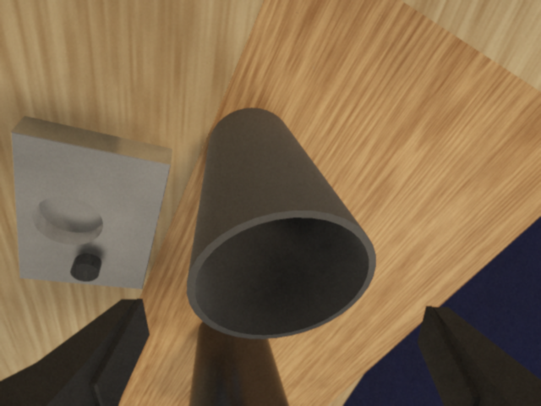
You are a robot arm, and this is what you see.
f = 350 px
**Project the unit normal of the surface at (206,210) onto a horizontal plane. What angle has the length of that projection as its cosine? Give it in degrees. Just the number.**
6

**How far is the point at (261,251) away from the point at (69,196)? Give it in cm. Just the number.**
11.6

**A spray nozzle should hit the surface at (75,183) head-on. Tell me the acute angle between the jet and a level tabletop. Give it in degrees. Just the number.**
90

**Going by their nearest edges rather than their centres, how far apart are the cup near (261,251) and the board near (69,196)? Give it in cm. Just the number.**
2.0

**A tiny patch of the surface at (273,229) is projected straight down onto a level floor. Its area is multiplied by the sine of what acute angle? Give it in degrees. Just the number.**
6

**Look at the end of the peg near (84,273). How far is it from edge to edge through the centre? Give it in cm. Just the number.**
1.7

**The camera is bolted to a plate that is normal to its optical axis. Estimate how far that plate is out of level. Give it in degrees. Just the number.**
39

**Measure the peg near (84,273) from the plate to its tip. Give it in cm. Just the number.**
0.9

